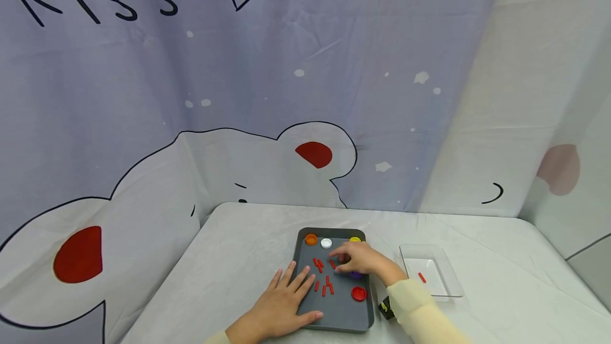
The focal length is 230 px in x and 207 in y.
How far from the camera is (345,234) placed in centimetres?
67.2

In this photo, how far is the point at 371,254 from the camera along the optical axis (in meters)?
0.521

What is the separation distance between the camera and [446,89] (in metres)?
0.530

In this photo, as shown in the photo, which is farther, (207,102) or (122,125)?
(207,102)

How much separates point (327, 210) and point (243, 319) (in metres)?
0.453

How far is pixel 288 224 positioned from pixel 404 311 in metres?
0.412

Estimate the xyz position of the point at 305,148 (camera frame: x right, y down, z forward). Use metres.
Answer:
(-0.010, -0.079, 0.668)

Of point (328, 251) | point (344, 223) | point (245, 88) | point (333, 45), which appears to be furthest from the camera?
point (344, 223)

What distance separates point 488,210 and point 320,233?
533 mm

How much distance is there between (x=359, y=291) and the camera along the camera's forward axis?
1.759ft

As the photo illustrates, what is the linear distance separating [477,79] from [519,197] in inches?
17.16

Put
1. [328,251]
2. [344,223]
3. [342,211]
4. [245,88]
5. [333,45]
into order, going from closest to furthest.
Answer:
1. [333,45]
2. [245,88]
3. [328,251]
4. [344,223]
5. [342,211]

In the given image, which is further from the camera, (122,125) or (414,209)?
(414,209)

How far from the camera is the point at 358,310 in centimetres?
51.1

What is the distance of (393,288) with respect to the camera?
1.427 ft

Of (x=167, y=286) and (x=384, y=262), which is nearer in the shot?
(x=384, y=262)

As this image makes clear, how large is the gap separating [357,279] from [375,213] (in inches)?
10.67

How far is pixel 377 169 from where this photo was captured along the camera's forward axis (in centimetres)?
68.1

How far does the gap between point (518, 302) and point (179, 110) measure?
0.968 metres

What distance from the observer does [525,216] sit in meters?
0.737

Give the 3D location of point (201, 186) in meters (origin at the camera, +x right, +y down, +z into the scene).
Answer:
(-0.347, 0.047, 0.757)

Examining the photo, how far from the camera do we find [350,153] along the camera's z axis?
639mm

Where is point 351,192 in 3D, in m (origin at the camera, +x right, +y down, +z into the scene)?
(0.137, 0.070, 0.755)
